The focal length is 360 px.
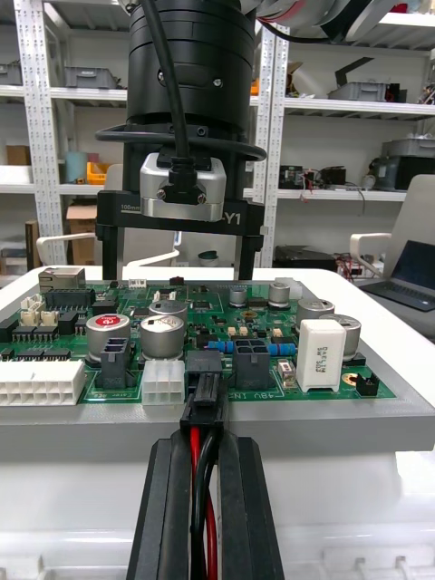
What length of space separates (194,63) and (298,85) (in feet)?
8.739

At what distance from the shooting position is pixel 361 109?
2255 millimetres

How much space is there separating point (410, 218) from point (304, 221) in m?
1.154

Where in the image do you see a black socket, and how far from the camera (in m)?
(204, 363), 0.131 m

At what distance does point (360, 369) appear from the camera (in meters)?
0.146

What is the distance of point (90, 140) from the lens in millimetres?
2525

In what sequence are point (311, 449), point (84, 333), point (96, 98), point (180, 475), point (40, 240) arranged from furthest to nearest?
1. point (96, 98)
2. point (40, 240)
3. point (84, 333)
4. point (311, 449)
5. point (180, 475)

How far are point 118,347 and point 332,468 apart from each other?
0.091 meters

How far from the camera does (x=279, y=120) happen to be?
7.379 ft

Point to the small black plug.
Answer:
[204, 410]

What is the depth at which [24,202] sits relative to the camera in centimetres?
248.5

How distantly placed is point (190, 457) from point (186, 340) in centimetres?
7.8

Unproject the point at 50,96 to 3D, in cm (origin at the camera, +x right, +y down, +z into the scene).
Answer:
(-97.0, -113.8, 208.0)

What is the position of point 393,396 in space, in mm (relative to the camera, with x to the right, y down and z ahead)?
(65, 39, 127)

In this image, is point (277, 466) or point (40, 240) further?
point (40, 240)

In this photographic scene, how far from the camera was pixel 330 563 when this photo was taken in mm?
126

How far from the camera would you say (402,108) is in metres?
2.270

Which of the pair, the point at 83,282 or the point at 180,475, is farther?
the point at 83,282

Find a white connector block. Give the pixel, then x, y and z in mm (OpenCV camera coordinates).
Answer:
[163, 381], at (-17, 32, 122)

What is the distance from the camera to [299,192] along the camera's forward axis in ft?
7.659
